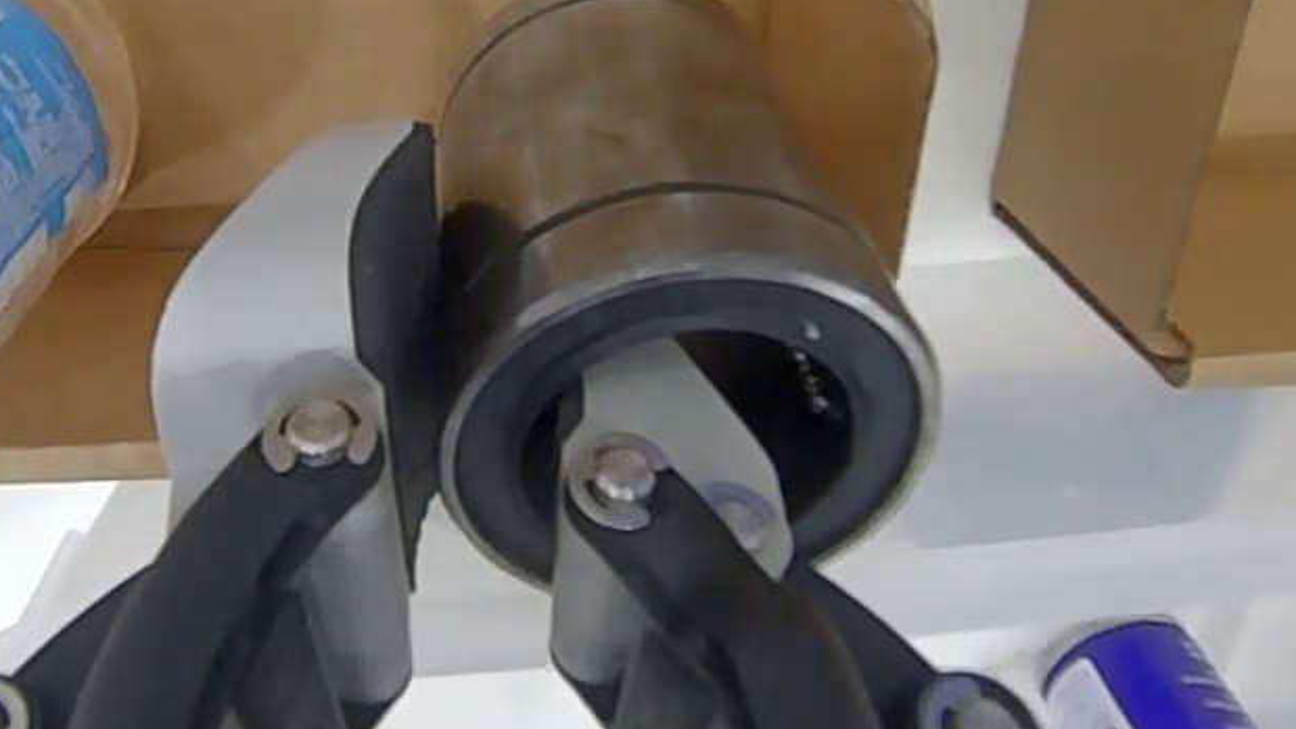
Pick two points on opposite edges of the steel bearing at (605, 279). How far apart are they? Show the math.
True span ≈ 5.3 cm
Opposite edges: (433, 294), (879, 257)
Span in the image = sqrt((879 - 433)^2 + (294 - 257)^2) = 448 px
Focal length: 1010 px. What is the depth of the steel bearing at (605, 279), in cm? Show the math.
Depth = focal length * true span / span in the image = 1010 * 5.3 / 448 = 11.9 cm
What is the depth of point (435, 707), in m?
0.283
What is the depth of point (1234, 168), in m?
0.206
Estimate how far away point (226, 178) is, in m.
0.204
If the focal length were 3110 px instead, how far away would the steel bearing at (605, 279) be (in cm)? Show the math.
Depth = focal length * true span / span in the image = 3110 * 5.3 / 448 = 36.8 cm
